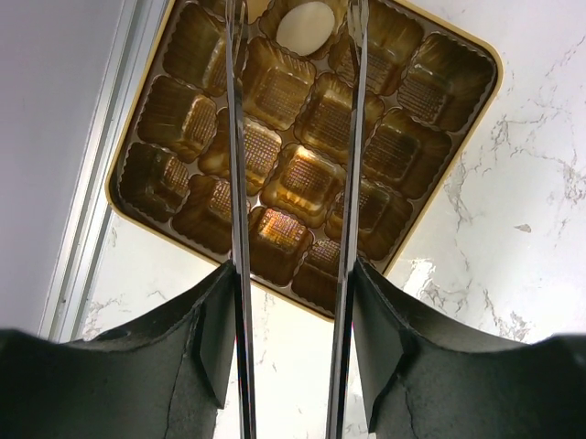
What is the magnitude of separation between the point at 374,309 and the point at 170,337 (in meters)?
0.056

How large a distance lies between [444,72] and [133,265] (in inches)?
10.75

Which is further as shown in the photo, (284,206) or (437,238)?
(437,238)

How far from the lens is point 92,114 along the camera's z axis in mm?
299

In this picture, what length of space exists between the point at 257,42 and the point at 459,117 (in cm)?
12.4

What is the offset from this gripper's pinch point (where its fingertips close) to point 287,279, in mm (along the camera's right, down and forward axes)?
(-5, 19, 85)

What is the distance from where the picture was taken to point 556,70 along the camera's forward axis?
9.23 inches

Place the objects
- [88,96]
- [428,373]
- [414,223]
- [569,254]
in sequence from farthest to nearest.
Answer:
[88,96] > [569,254] > [414,223] > [428,373]

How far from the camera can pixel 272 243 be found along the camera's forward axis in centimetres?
26.8

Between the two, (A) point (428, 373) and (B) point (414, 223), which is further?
(B) point (414, 223)

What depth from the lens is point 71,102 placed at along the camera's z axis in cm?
27.1

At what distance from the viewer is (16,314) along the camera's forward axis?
0.316 meters

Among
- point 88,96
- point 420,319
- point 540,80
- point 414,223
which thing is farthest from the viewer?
point 88,96

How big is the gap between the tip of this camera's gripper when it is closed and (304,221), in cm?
8.0

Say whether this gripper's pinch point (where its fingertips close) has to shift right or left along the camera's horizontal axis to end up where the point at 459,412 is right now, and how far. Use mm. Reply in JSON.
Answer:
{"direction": "right", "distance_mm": 27}

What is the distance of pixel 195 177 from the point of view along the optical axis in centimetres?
22.1

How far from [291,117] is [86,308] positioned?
9.88 inches

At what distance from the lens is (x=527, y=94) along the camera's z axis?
23.9 cm

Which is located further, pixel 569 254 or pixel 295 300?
pixel 569 254

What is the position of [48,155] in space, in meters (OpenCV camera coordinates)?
(-0.188, -0.049, 0.268)

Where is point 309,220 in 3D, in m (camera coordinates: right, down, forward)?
(0.007, 0.000, 0.232)

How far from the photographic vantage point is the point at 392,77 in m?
0.221

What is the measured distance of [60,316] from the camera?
0.331 meters

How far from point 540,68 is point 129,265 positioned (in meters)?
0.336

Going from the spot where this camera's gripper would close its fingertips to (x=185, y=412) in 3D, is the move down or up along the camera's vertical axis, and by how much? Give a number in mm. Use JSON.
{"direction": "down", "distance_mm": 22}

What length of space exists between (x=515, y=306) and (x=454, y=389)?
264 millimetres

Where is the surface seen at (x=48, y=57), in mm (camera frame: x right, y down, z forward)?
(-163, -107, 232)
